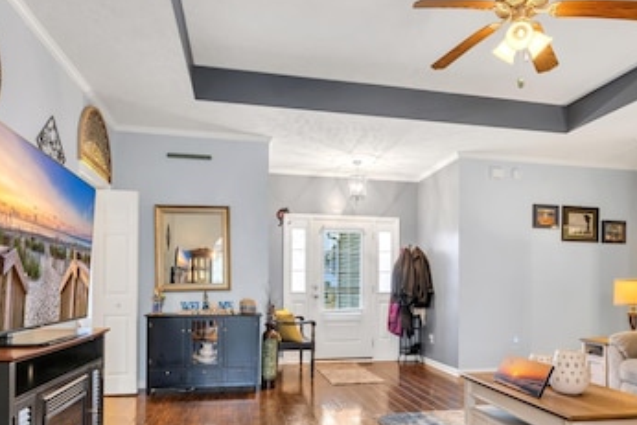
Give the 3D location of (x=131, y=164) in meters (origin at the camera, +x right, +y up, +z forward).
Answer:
(-1.89, 0.44, 5.19)

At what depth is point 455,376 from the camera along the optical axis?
544 cm

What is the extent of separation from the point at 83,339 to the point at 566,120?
4815 millimetres

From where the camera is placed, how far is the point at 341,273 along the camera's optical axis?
269 inches

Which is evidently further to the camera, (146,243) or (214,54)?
(146,243)

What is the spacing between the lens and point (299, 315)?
6667mm

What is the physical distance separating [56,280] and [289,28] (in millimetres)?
2349

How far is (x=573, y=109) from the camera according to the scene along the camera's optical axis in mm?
4962

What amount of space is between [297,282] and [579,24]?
4467mm

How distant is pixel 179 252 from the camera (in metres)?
5.12

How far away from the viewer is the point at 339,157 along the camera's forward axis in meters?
6.07

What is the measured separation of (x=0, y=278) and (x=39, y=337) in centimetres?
57

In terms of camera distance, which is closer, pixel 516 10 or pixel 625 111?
pixel 516 10

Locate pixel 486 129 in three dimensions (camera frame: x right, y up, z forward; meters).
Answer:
(1.71, 0.80, 4.94)

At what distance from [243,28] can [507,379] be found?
9.89ft

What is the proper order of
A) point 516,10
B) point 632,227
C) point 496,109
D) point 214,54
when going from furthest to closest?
point 632,227
point 496,109
point 214,54
point 516,10

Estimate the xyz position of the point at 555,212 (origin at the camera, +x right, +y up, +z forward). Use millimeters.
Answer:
(2979, -29, 5976)

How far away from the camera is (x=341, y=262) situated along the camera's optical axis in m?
6.86

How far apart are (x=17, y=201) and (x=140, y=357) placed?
10.7ft

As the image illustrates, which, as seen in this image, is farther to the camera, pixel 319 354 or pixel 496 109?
pixel 319 354

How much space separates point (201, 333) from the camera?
4736 mm

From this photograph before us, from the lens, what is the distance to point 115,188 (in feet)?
16.8

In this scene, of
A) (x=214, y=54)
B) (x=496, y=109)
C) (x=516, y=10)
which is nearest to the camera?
(x=516, y=10)
